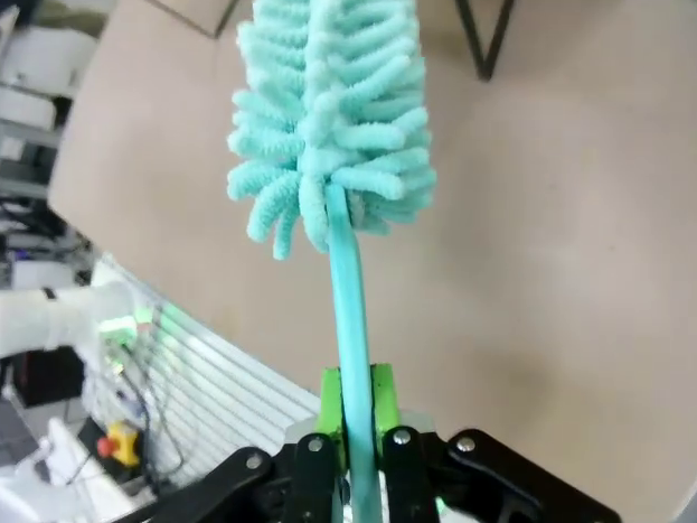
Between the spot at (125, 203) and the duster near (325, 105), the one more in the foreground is the duster near (325, 105).
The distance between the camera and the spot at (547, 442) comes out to 340 millimetres.
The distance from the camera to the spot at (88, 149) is 650 millimetres.
